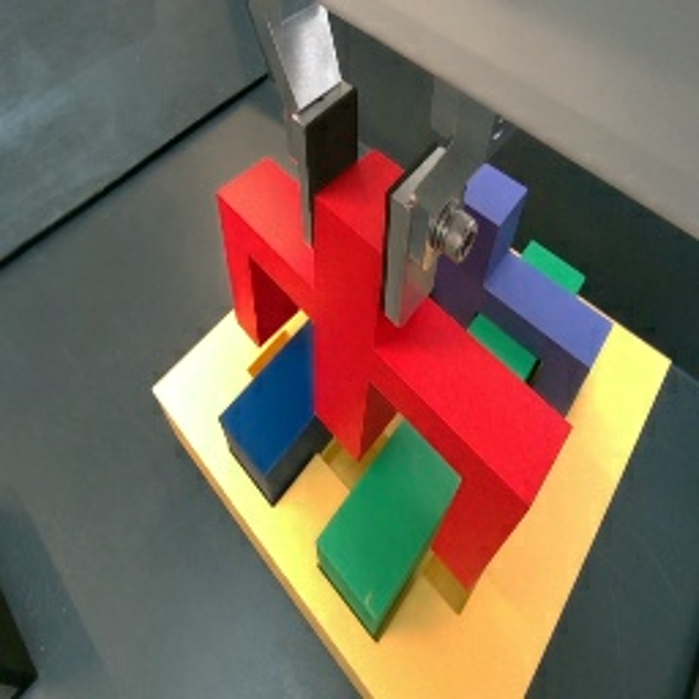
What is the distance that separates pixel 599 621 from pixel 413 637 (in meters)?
0.130

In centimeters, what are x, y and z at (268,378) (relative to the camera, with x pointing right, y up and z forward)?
(-3.9, -1.2, 23.1)

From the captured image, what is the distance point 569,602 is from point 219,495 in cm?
22.1

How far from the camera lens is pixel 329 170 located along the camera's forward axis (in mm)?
137

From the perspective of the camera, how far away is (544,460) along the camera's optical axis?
0.431 ft

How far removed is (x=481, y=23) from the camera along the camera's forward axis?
0.212 ft

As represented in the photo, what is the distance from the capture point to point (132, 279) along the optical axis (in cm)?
37.4

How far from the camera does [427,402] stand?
139 mm

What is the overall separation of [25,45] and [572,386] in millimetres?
505

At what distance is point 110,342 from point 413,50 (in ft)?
1.106

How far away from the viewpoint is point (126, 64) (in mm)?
434

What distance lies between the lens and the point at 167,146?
1.510 ft

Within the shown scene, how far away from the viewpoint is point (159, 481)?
29.2cm

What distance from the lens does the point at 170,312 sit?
1.172 ft

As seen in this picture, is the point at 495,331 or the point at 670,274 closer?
the point at 495,331

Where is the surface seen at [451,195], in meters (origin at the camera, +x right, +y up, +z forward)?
(0.028, 0.029, 0.107)

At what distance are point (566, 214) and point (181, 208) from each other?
34.7 centimetres

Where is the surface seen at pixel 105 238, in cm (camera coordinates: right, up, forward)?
(-22.2, 7.8, 39.7)

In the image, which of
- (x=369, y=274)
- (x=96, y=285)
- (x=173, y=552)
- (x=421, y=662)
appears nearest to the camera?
(x=369, y=274)

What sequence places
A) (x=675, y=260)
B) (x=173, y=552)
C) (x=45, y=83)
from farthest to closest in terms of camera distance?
(x=45, y=83) > (x=675, y=260) > (x=173, y=552)

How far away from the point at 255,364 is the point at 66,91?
317mm

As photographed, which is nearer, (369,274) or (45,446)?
(369,274)

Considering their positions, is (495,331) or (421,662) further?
(495,331)
